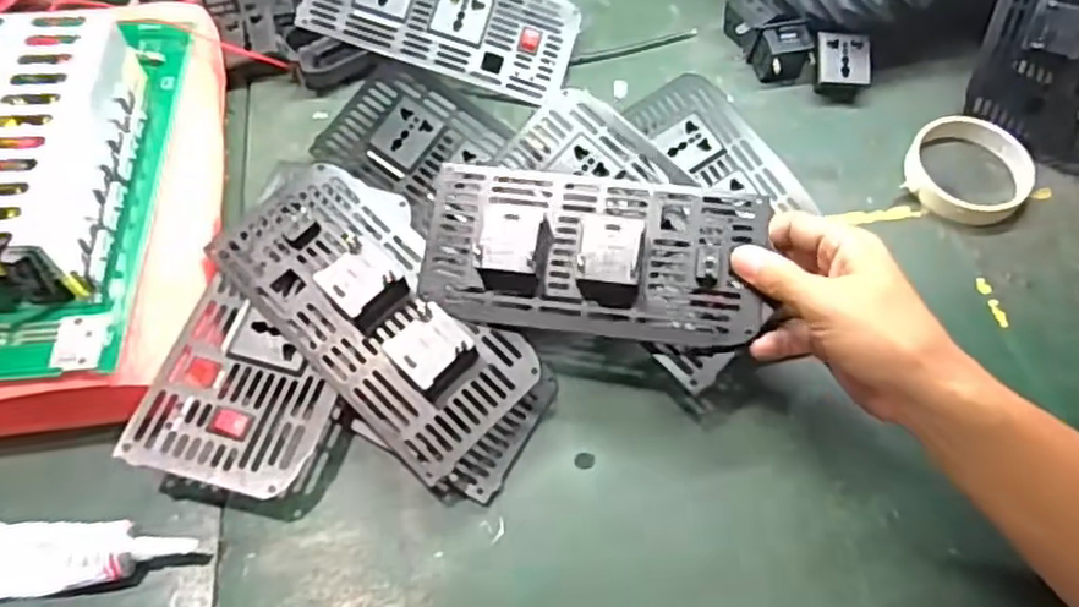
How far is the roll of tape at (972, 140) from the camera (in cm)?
57.3
